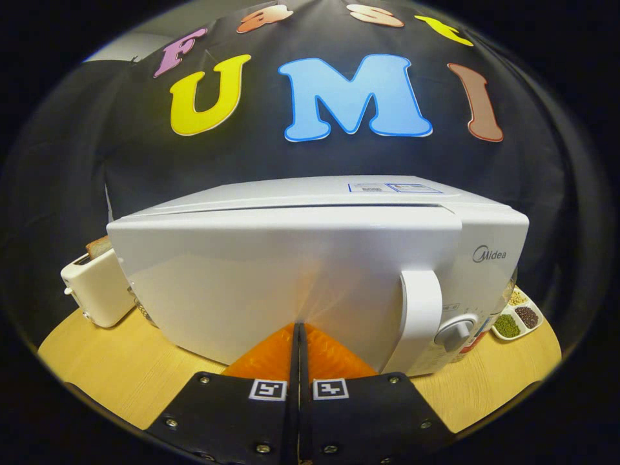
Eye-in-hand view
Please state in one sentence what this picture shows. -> The picture shows a wide-angle view of a white Midea microwave on a light wooden surface, with a gripper in the foreground and colourful letters on a black backdrop.
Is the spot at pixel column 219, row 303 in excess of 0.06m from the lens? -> yes
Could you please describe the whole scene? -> A white microwave stands on a light wooden surface, with a white toaster to its left and a divided dish of small foodstuffs to its right. Behind them hangs a black backdrop bearing colourful letters that spell "Fast UMI". The orange-tipped jaws of a gripper, each with a black and white marker, appear at the bottom of the view.
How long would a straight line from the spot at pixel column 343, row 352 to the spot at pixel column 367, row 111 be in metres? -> 0.521
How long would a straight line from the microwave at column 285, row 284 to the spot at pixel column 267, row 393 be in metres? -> 0.076
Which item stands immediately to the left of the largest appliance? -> A white toaster
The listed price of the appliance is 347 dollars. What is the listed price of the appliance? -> The listed price of the appliance is 347 dollars.
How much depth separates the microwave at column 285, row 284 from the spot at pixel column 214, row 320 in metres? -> 0.036
